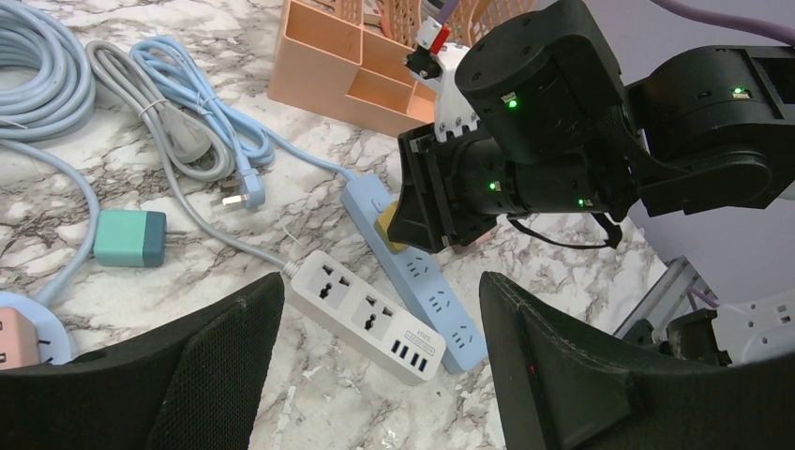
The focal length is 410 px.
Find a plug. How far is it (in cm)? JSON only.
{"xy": [130, 230], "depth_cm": 31.6}
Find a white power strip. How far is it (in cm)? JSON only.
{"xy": [337, 300], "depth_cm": 36.5}
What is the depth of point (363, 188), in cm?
43.8
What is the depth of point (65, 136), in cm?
35.0
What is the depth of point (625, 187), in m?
0.24
